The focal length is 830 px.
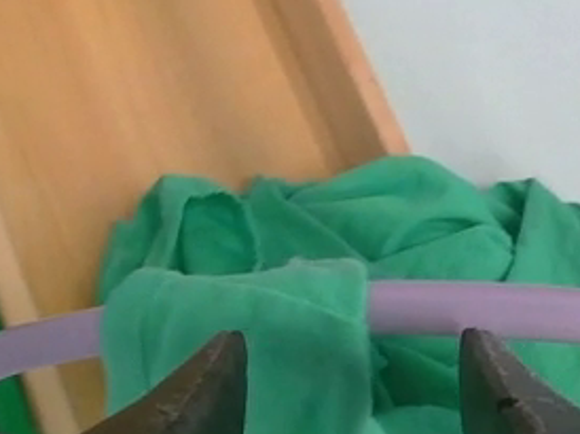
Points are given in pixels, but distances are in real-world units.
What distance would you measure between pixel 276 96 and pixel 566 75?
0.239 metres

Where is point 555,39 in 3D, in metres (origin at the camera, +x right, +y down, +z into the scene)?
(0.206, -0.137, 0.629)

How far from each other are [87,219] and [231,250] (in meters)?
0.091

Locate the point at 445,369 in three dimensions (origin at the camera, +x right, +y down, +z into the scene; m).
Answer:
(0.080, 0.079, 0.418)

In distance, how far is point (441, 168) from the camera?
45.6 centimetres

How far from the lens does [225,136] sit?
501 mm

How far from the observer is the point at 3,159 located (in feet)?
1.486

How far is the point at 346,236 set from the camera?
17.46 inches

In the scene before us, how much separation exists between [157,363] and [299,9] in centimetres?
38.5

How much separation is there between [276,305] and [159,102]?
1.147ft

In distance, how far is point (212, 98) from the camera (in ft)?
1.667

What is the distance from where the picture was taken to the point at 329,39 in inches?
19.69

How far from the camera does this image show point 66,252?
0.443m

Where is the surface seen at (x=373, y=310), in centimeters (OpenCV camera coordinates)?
(1.7, 1.9, 16.3)

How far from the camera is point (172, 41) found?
515mm

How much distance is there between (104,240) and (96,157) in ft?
0.162

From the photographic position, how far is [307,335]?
6.48 inches

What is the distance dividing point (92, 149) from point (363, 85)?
0.158 meters
